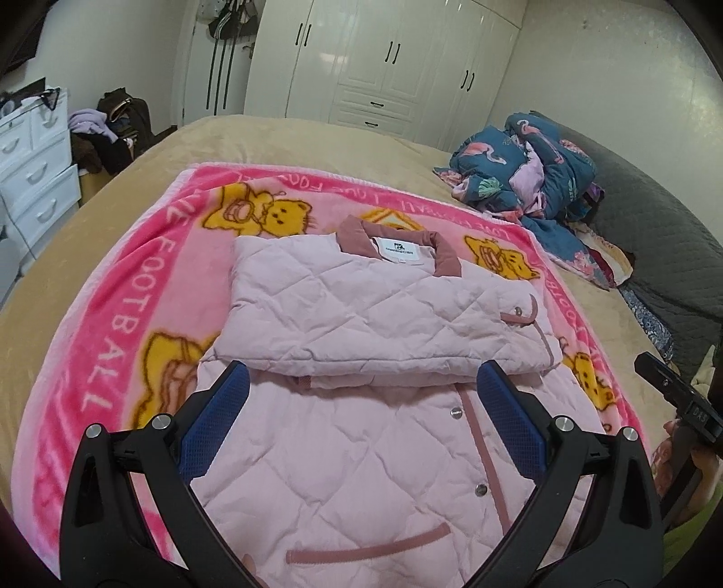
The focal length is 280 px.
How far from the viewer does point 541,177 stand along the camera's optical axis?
3.109 feet

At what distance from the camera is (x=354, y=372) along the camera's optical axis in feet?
0.866

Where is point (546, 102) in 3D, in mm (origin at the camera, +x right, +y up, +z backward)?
(1617, 1618, -1623)

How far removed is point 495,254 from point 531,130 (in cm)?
90.0

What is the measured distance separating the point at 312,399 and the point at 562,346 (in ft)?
1.648

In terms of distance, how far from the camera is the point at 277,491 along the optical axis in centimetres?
18.0

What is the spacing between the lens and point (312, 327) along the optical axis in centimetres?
28.4

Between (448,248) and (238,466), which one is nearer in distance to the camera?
(238,466)

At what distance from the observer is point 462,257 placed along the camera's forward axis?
61.4 cm

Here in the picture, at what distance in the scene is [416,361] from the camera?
0.276 m

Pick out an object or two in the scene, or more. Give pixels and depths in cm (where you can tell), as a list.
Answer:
- tan bed (280, 140): 99.7 cm
- pink bear-print blanket (118, 308)
- pale pink quilted jacket (375, 317): 30.7 cm

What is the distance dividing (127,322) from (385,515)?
1.213ft

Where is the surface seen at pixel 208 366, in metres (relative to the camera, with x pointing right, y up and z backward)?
(-0.160, -0.082, -0.251)

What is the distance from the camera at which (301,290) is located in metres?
0.313

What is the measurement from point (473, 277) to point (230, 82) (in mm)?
3208

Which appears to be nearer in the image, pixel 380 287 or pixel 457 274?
pixel 380 287

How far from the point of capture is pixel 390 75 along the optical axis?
6.560 ft

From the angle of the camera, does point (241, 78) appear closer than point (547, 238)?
No
